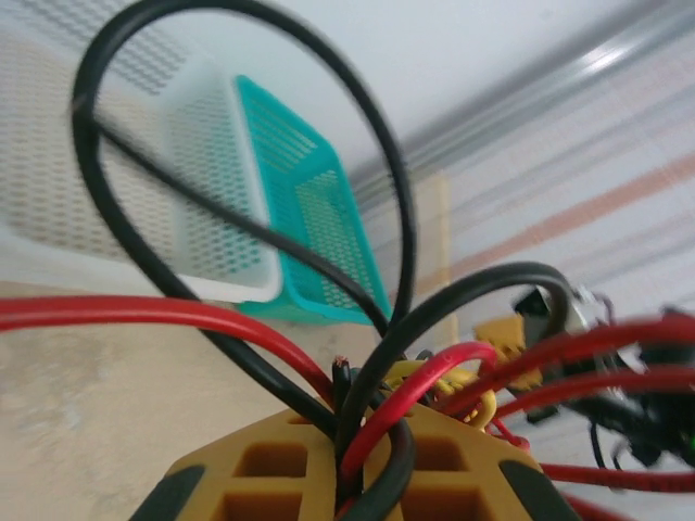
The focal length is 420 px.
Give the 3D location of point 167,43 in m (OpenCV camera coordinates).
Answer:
(-0.211, -0.257, 0.504)

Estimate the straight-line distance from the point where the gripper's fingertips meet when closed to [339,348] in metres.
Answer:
0.61

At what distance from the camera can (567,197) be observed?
0.77m

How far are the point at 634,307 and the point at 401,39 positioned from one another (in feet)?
1.92

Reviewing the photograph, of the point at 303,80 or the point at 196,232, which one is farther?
the point at 303,80

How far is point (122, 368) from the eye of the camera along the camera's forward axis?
0.36 metres

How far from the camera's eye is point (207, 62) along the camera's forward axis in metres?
0.53

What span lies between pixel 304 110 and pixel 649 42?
62.7cm

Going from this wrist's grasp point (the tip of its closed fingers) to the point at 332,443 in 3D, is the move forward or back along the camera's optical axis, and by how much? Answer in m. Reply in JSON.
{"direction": "back", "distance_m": 0.024}

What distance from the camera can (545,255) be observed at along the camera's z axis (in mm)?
769

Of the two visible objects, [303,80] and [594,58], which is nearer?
[303,80]

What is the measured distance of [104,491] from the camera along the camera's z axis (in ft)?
1.02

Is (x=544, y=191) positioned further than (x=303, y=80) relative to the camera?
Yes

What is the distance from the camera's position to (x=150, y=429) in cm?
36.1

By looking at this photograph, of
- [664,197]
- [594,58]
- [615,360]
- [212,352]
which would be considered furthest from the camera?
[594,58]

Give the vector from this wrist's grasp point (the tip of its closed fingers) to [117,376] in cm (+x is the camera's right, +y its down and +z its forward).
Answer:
(-19.3, 6.7, 26.4)

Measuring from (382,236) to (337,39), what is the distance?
420 mm

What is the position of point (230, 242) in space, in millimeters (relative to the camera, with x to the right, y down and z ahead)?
(-119, -16, 450)

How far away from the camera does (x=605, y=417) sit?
0.36 metres

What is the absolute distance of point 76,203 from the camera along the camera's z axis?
0.39m

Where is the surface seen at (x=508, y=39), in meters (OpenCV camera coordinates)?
(0.303, -0.399, 0.767)

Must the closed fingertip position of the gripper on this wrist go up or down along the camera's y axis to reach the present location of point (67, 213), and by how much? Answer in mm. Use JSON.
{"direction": "up", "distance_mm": 74}

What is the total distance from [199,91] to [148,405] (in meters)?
0.38

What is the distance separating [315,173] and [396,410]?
71.6 centimetres

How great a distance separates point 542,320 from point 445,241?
50.3 centimetres

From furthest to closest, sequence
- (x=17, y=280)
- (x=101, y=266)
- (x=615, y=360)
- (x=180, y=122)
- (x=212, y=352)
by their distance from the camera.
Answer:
(x=180, y=122)
(x=212, y=352)
(x=615, y=360)
(x=17, y=280)
(x=101, y=266)

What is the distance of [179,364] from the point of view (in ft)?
1.36
